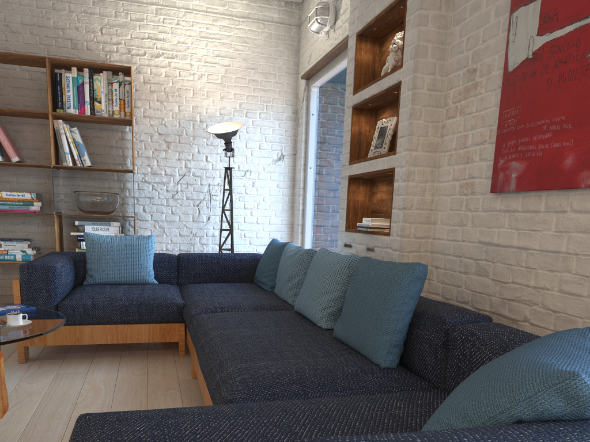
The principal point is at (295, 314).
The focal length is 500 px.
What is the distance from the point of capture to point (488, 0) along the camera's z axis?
2.23 metres

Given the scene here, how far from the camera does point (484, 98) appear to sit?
7.43ft

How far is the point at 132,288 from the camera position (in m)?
3.69

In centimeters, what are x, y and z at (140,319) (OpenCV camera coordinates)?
(-102, 3, 332)

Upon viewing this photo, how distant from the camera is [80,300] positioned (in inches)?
128

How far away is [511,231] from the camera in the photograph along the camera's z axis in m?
2.11

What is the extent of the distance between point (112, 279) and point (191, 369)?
1.21 metres

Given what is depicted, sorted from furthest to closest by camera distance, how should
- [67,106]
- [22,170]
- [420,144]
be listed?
[22,170] → [67,106] → [420,144]

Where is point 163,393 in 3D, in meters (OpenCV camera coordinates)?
(-0.72, 0.43, 2.76)

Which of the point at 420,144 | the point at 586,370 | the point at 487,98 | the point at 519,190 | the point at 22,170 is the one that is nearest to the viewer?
the point at 586,370

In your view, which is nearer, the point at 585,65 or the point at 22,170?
the point at 585,65

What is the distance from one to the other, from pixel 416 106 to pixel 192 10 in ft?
10.4

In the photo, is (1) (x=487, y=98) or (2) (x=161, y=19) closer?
(1) (x=487, y=98)

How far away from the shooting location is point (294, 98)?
5.08 m

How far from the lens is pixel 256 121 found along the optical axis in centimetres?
502

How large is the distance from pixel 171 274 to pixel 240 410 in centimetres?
284

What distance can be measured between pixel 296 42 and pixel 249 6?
0.55 meters

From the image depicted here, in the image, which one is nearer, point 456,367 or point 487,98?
point 456,367

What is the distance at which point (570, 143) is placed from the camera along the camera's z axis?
1.77 meters

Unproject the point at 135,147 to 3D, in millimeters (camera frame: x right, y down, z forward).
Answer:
(-1517, -1585, 4765)

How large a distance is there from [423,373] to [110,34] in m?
4.36

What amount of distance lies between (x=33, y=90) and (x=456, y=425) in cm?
486

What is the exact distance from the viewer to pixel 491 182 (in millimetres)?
2235
